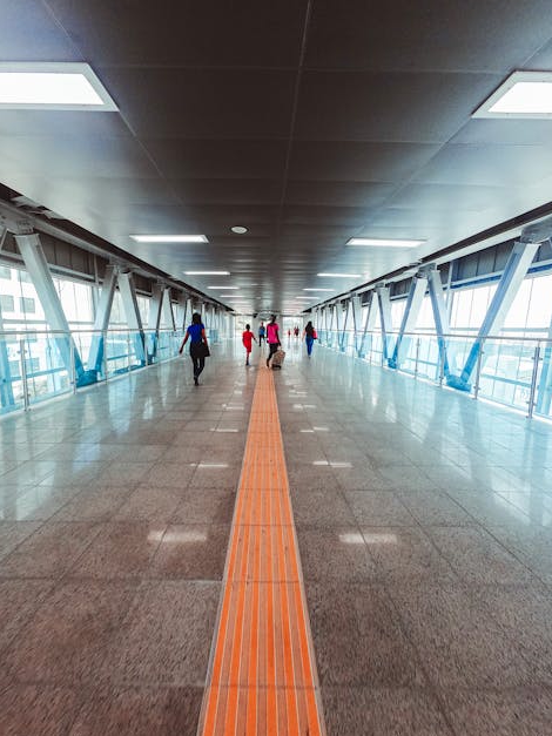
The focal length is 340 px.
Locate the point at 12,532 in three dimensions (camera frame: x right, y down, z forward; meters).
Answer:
(-1.87, 1.16, 2.41)

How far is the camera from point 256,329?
57.7 metres

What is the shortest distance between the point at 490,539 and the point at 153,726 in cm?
231

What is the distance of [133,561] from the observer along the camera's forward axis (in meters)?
2.12

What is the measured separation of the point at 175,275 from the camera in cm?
1355

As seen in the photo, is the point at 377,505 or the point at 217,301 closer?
the point at 377,505

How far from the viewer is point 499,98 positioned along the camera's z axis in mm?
2800

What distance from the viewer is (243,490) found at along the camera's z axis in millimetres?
3059

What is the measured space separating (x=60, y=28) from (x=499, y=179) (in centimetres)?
484

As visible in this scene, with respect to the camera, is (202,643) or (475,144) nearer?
(202,643)

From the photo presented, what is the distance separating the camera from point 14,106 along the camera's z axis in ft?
9.72

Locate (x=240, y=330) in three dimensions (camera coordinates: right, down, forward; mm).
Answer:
(-7384, -7821, 69434)

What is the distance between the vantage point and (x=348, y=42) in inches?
89.2

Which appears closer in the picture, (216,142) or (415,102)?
(415,102)

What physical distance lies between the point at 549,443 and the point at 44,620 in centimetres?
567

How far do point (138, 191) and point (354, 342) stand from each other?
1430cm

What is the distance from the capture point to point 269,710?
4.33ft

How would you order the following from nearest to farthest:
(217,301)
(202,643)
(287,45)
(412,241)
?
1. (202,643)
2. (287,45)
3. (412,241)
4. (217,301)

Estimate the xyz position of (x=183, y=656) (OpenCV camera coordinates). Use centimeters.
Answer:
(-40, 126, 150)

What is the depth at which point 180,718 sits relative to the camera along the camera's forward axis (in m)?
1.27

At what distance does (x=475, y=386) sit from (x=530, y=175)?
4281 mm

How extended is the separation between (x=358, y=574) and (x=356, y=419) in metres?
3.65

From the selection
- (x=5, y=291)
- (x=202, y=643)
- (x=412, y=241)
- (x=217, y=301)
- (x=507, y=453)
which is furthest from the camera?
(x=217, y=301)
